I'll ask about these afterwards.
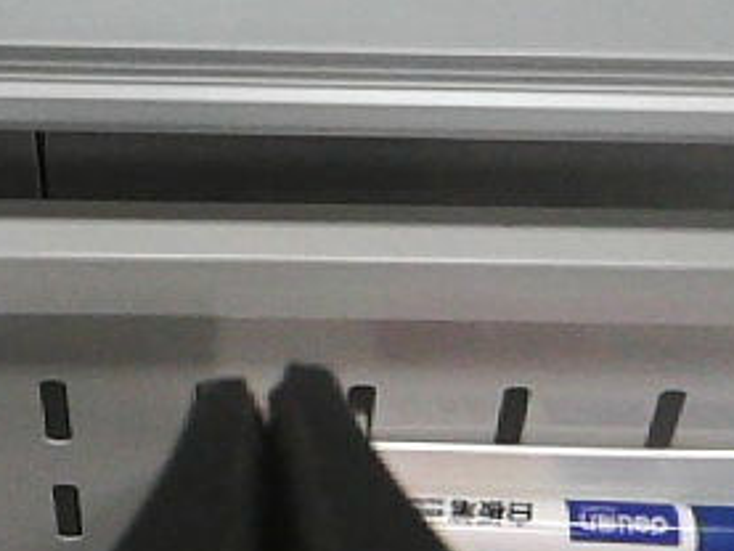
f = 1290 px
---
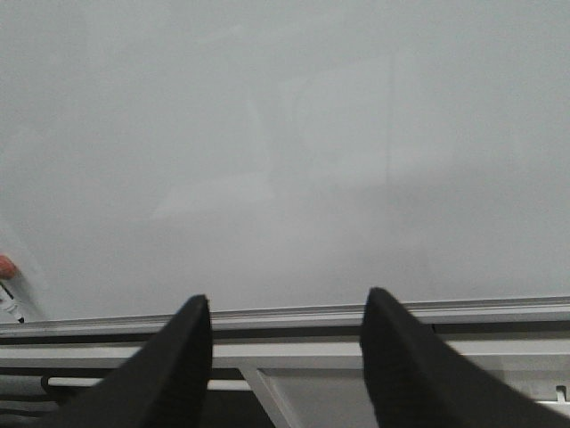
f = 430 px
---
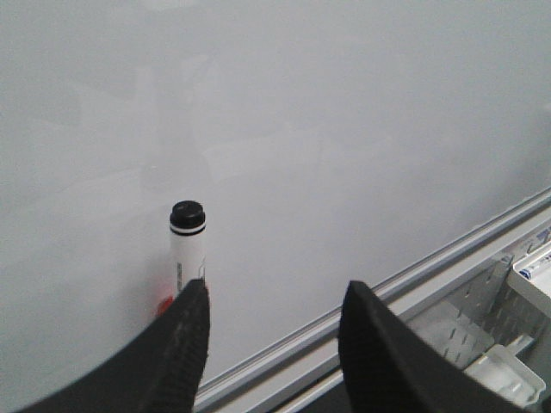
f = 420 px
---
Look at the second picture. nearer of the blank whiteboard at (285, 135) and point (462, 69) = point (462, 69)
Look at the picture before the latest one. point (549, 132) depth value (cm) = 23.9
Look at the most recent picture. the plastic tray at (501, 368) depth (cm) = 64.1
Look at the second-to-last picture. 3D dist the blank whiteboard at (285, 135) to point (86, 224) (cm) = 19.8
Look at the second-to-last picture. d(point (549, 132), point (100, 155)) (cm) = 29.2
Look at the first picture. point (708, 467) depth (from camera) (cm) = 36.4
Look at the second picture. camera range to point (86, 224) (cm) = 36.6
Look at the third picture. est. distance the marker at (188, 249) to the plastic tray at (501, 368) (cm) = 63.9
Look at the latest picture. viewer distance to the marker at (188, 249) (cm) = 18.4
